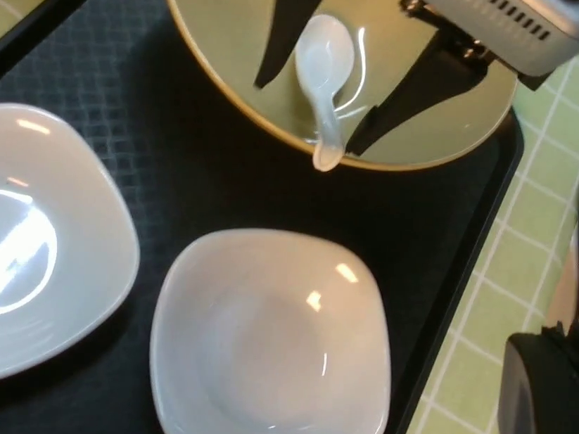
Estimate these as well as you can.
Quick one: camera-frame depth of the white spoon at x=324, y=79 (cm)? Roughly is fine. about 41 centimeters
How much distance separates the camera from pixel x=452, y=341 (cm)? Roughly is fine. about 40 centimeters
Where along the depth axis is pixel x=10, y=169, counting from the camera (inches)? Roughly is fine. about 13 inches
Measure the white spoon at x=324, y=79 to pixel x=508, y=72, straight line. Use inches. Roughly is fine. about 5 inches
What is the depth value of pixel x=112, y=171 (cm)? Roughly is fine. about 36 centimeters
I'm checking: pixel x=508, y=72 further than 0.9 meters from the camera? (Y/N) N
